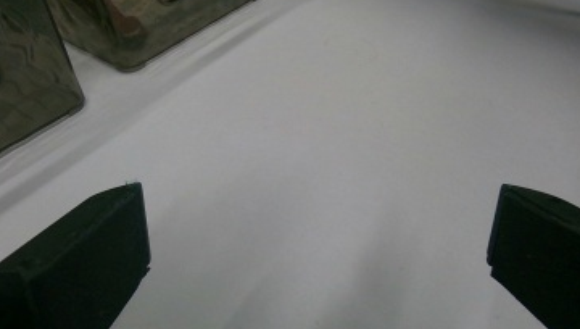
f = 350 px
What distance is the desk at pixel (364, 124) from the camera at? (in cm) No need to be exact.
21 cm
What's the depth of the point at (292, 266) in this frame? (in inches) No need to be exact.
6 in
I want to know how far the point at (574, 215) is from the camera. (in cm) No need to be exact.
7 cm
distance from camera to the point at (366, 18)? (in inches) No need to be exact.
12 in
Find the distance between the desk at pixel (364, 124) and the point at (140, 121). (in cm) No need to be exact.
13 cm
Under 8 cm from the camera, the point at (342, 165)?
no
